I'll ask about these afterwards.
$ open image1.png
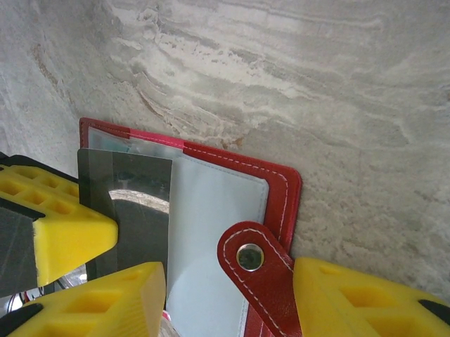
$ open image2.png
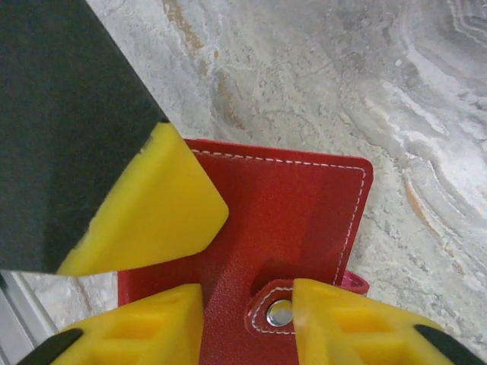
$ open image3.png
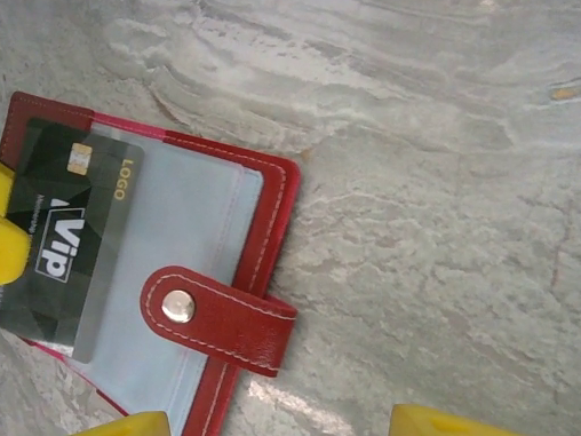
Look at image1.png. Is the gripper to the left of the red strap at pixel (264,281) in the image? yes
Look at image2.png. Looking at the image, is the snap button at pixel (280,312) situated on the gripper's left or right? Hmm, right.
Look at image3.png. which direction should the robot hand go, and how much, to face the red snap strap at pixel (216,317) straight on About 1.8 centimeters left and 0.2 centimeters up.
